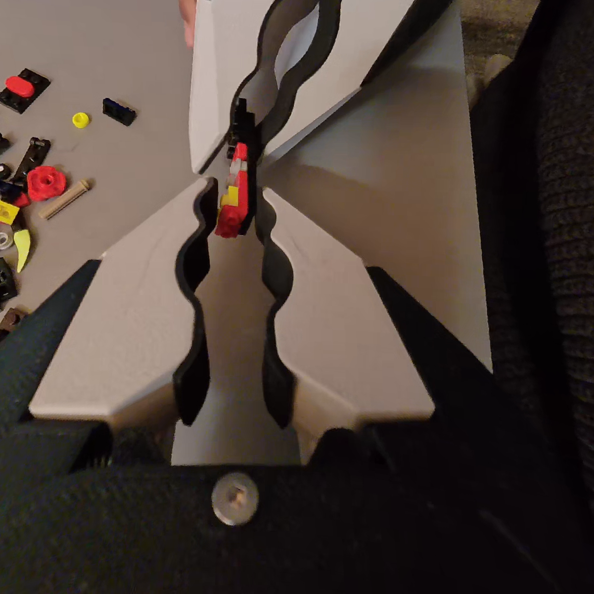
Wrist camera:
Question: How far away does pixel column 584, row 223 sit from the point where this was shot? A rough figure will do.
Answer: Roughly 15 cm.

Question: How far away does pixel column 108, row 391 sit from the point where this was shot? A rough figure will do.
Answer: Roughly 7 cm.

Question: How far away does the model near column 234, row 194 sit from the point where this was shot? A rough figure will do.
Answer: Roughly 13 cm.

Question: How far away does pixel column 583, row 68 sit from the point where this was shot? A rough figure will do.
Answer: Roughly 17 cm.

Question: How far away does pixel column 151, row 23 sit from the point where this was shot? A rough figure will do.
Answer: Roughly 20 cm.

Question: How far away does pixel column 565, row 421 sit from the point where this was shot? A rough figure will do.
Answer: Roughly 17 cm.

